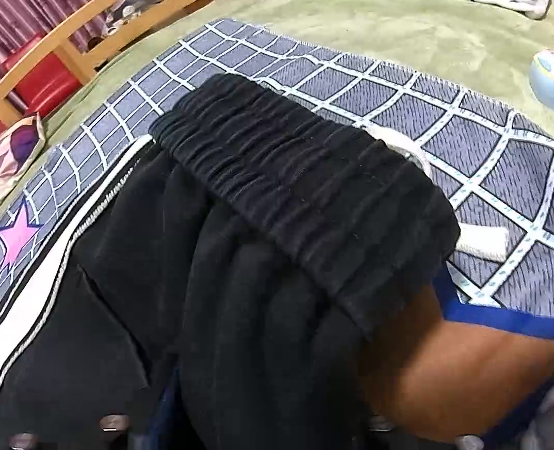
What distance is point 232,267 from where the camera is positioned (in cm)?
9.5

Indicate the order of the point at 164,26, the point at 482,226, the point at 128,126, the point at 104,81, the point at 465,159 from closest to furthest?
the point at 482,226
the point at 465,159
the point at 128,126
the point at 104,81
the point at 164,26

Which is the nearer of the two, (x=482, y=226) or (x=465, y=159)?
(x=482, y=226)

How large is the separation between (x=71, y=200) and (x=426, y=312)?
36.2 centimetres

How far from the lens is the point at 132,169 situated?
138mm

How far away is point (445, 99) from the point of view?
6.51 inches

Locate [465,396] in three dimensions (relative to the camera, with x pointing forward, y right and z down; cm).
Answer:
(8.3, 6.6, 5.4)

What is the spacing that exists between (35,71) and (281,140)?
2255 millimetres

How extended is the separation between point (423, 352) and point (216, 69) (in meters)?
0.335

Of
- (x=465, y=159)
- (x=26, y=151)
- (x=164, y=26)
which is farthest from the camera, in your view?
(x=164, y=26)

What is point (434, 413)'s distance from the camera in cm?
8.4

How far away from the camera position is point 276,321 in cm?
8.3

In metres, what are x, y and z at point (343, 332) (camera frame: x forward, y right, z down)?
(0.077, 0.017, 0.027)

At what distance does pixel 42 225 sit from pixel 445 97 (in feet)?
1.405

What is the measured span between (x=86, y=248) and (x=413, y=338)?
15.3 cm

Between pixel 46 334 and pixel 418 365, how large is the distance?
195 millimetres

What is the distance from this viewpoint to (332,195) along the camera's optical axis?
9.3cm

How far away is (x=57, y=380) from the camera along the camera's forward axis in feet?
0.419

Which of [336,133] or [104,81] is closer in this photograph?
[336,133]

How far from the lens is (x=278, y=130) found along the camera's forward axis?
0.370 ft

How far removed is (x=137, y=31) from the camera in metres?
0.858

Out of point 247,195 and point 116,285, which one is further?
point 116,285

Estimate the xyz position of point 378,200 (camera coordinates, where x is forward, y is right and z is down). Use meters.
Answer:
(0.090, 0.029, -0.008)
